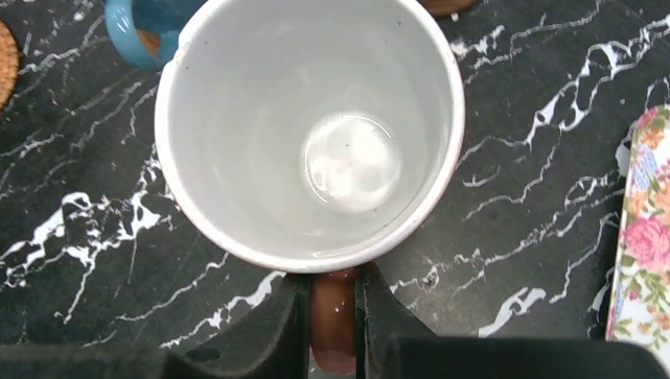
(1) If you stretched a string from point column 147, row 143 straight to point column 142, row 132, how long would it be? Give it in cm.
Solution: 1.0 centimeters
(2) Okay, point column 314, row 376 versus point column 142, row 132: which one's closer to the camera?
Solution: point column 314, row 376
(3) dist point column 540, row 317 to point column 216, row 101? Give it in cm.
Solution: 24.1 centimeters
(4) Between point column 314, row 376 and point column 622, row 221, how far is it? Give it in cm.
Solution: 21.5 centimeters
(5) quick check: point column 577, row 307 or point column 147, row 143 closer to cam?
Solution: point column 577, row 307
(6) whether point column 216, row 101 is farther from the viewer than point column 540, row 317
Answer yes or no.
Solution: no
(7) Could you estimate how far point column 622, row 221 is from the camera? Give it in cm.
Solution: 26.7 centimeters
